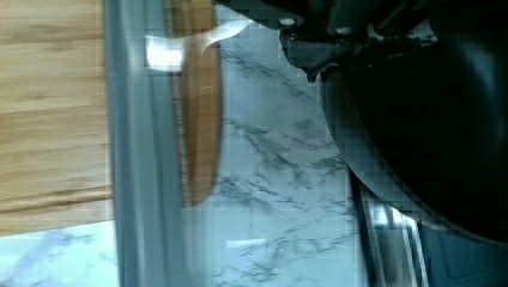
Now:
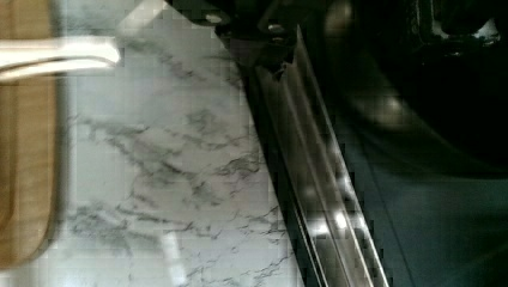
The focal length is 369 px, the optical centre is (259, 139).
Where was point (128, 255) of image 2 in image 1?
[250, 211]
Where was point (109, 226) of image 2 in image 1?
[241, 191]
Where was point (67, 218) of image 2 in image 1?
[217, 183]
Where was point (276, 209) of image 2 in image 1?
[351, 199]
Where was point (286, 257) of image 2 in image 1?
[355, 234]
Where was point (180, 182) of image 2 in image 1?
[287, 169]
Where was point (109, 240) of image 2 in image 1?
[240, 200]
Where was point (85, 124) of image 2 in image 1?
[232, 124]
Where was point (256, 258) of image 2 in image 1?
[333, 230]
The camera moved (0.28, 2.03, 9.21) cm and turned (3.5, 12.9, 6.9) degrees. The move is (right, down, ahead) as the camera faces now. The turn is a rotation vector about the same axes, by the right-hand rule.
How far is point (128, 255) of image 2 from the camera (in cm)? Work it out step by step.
Same point in image 1: (250, 211)
Lens distortion: small
Without the rotation = (250, 211) rotated by (-3.5, -12.9, -6.9) degrees = (175, 243)
Disparity in x = 175 - 128 = 47 px
Pixels from centre = 175 - 259 = -84 px
Depth = (focal length × move right - pixels from centre × move ahead) / disparity = (369 × 0.28 - (-84) × 9.21) / 47 = (103.32 - (-773.64)) / 47 = 876.96 / 47 = 18.7 cm
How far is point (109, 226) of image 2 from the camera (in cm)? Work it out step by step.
Same point in image 1: (241, 191)
Lens distortion: small
Without the rotation = (241, 191) rotated by (-3.5, -12.9, -6.9) degrees = (163, 224)
Disparity in x = 163 - 109 = 54 px
Pixels from centre = 163 - 259 = -96 px
Depth = (focal length × move right - pixels from centre × move ahead) / disparity = (369 × 0.28 - (-96) × 9.21) / 54 = (103.32 - (-884.16)) / 54 = 987.48 / 54 = 18.3 cm
